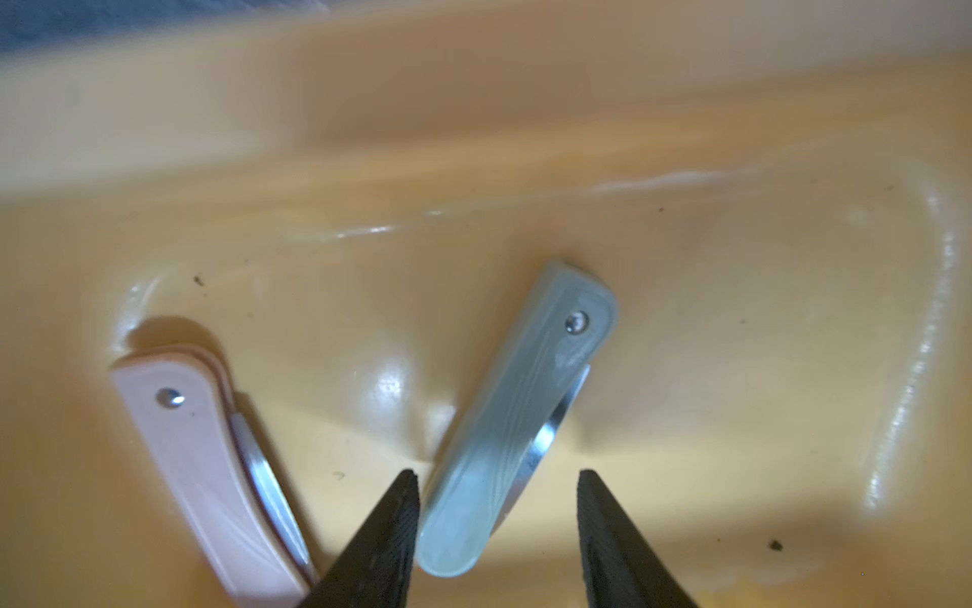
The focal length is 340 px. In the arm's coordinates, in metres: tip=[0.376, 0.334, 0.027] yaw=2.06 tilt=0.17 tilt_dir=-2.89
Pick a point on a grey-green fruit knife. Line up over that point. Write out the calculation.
Grey-green fruit knife: pixel (499, 421)
Spot straight below the gripper: (494, 481)
Offset right in the image ~ 0.002 m
Offset up in the image ~ 0.018 m
Image right, in the arm's axes = (cos(yaw), sin(yaw)) = (cos(2.06), sin(2.06)) = (-0.470, 0.883)
Image up, in the arm's axes = (-sin(yaw), cos(yaw)) = (-0.883, -0.470)
Move = offset right * image right + offset up * image up = 0.002 * (-0.470, 0.883) + 0.018 * (-0.883, -0.470) = (-0.017, -0.007) m
New position = tip + move = (0.376, 0.334) + (-0.017, -0.007) = (0.359, 0.327) m
Distance to move = sqrt((-0.017)**2 + (-0.007)**2) = 0.018 m
Already lined up (within 0.02 m)? 0.018 < 0.02, so yes
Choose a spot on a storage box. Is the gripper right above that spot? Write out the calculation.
Storage box: pixel (737, 253)
Spot straight below the gripper: (494, 481)
Offset right in the image ~ 0.066 m
Offset up in the image ~ 0.060 m
Image right, in the arm's axes = (cos(yaw), sin(yaw)) = (cos(2.06), sin(2.06)) = (-0.470, 0.883)
Image up, in the arm's axes = (-sin(yaw), cos(yaw)) = (-0.883, -0.470)
Move = offset right * image right + offset up * image up = 0.066 * (-0.470, 0.883) + 0.060 * (-0.883, -0.470) = (-0.084, 0.030) m
New position = tip + move = (0.376, 0.334) + (-0.084, 0.030) = (0.292, 0.364) m
Distance to move = sqrt((-0.084)**2 + 0.030**2) = 0.089 m
Lined up (within 0.02 m)? 0.089 >= 0.02, so no
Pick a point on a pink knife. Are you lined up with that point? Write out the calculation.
Pink knife: pixel (194, 464)
Spot straight below the gripper: (494, 481)
Offset right in the image ~ -0.084 m
Offset up in the image ~ 0.005 m
Image right, in the arm's axes = (cos(yaw), sin(yaw)) = (cos(2.06), sin(2.06)) = (-0.470, 0.883)
Image up, in the arm's axes = (-sin(yaw), cos(yaw)) = (-0.883, -0.470)
Move = offset right * image right + offset up * image up = -0.084 * (-0.470, 0.883) + 0.005 * (-0.883, -0.470) = (0.035, -0.077) m
New position = tip + move = (0.376, 0.334) + (0.035, -0.077) = (0.411, 0.257) m
Distance to move = sqrt(0.035**2 + (-0.077)**2) = 0.085 m
Lined up (within 0.02 m)? 0.085 >= 0.02, so no
